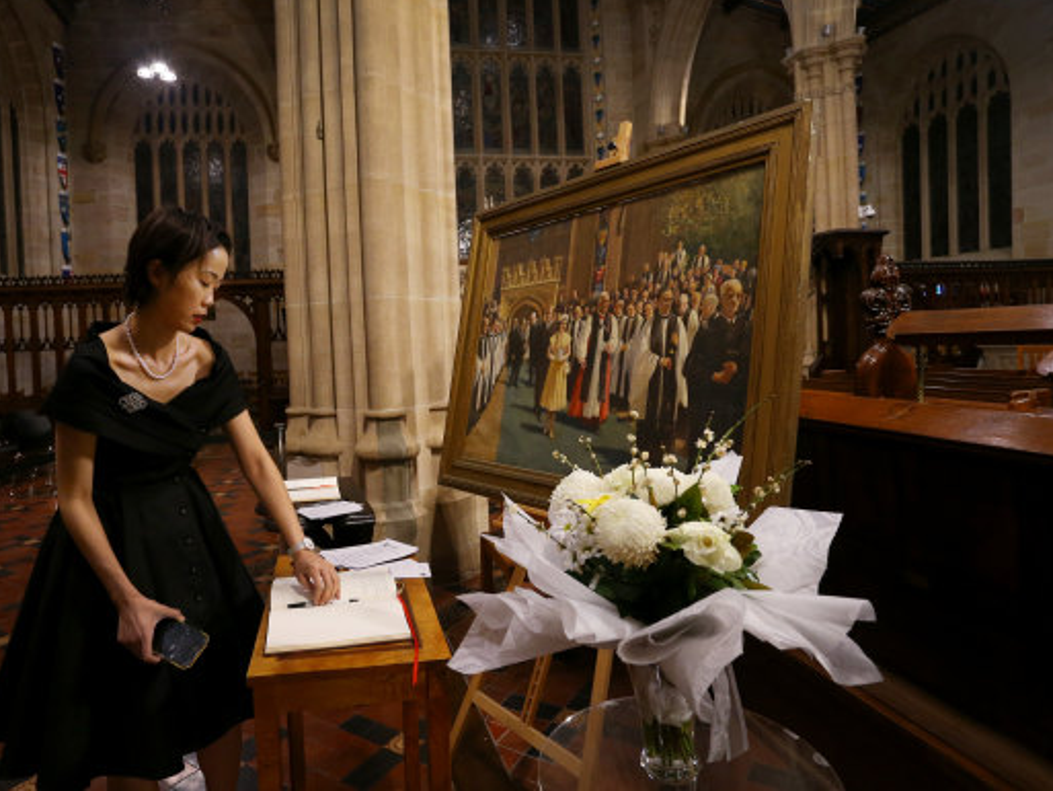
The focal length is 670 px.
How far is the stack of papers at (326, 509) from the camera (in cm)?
237.7
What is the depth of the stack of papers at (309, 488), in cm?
269.4
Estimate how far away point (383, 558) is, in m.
1.92
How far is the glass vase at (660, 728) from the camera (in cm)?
100.5
